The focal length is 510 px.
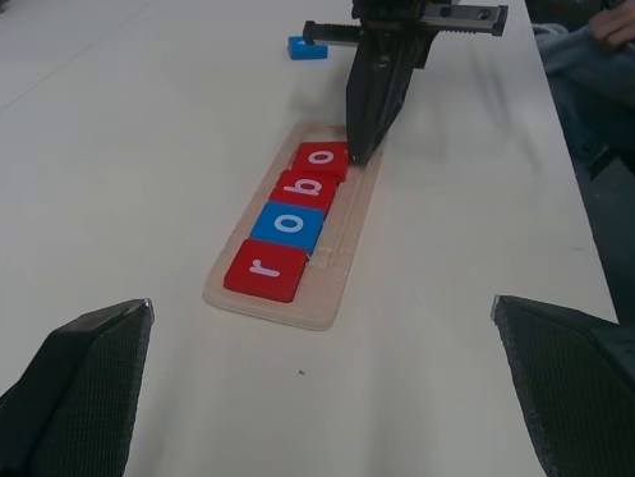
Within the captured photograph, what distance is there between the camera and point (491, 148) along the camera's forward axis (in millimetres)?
345

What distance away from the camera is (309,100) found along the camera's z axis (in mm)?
381

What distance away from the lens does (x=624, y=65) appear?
37.44 inches

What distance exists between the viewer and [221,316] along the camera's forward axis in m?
0.22

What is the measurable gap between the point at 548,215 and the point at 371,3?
0.513ft

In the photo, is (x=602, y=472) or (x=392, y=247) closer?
(x=602, y=472)

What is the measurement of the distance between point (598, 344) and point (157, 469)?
0.15m

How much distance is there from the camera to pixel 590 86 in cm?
100.7

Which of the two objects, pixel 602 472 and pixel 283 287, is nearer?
pixel 602 472

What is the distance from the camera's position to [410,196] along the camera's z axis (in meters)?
0.30

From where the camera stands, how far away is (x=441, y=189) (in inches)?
12.02

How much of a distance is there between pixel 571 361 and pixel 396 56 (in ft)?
0.83

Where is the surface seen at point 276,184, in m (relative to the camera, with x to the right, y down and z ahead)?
(-0.024, -0.031, 0.294)

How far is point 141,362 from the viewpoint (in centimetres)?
9.5

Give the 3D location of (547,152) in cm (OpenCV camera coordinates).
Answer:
(15.1, -5.6, 34.8)

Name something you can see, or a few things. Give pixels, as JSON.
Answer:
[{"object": "small blue block", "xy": [308, 47]}]

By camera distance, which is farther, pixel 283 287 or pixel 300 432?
pixel 283 287

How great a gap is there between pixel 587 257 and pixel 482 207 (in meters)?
0.06
